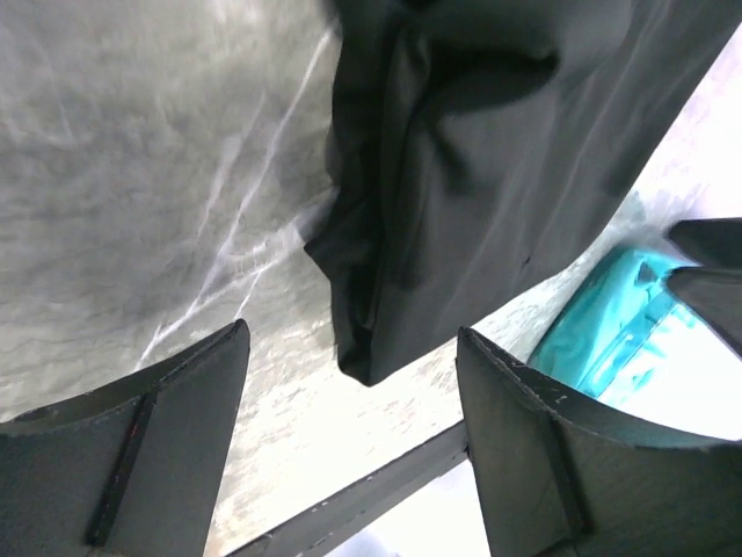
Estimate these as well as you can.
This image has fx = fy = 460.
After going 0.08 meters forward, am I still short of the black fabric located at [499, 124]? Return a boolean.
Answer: false
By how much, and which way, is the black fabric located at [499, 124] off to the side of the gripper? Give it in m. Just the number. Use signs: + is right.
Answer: +0.042
